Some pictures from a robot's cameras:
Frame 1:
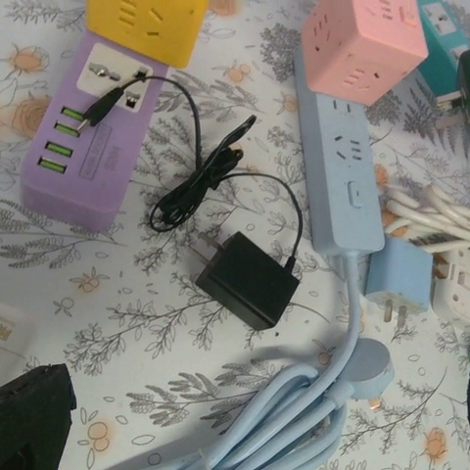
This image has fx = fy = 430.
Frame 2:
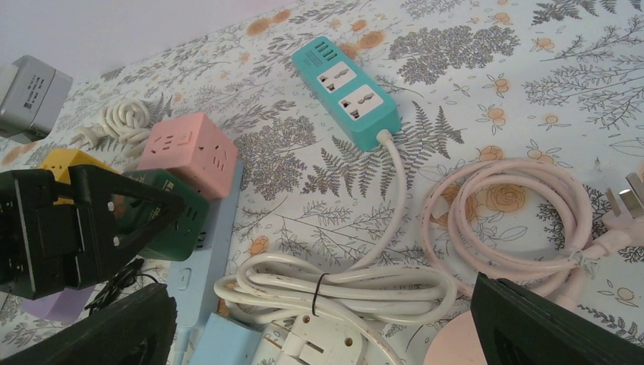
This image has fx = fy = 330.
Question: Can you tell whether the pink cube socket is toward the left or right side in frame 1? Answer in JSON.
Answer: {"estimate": "right"}

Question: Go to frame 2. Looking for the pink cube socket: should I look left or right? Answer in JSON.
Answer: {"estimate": "left"}

